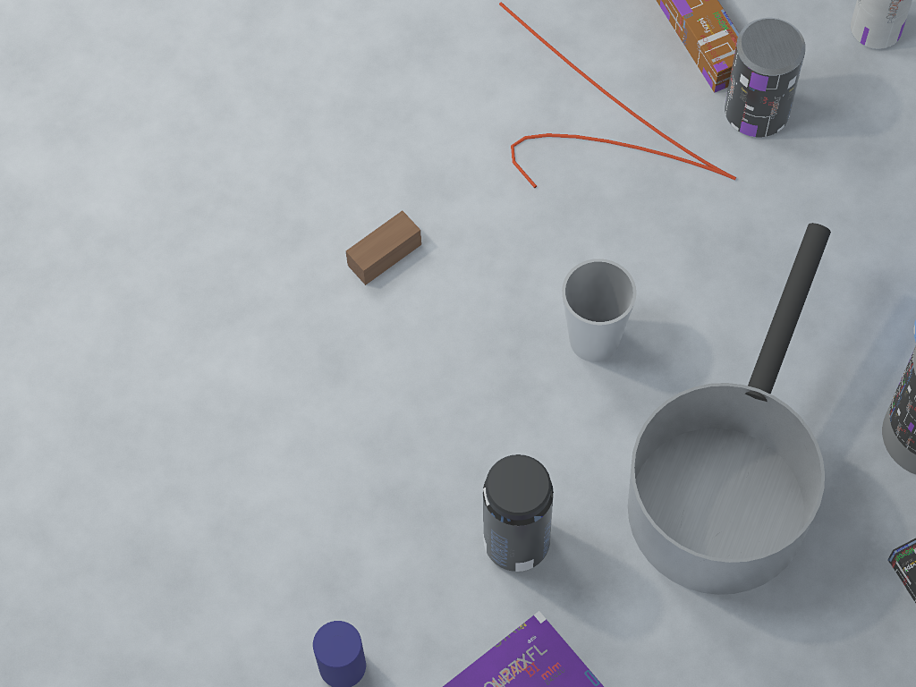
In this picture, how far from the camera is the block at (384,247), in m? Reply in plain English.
In camera coordinates, the block at (384,247) has a depth of 1.94 metres.
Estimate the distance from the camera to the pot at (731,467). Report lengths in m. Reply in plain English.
In this image, the depth of the pot at (731,467) is roughly 1.86 metres.
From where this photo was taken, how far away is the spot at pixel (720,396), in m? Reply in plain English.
The spot at pixel (720,396) is at a depth of 1.82 metres.
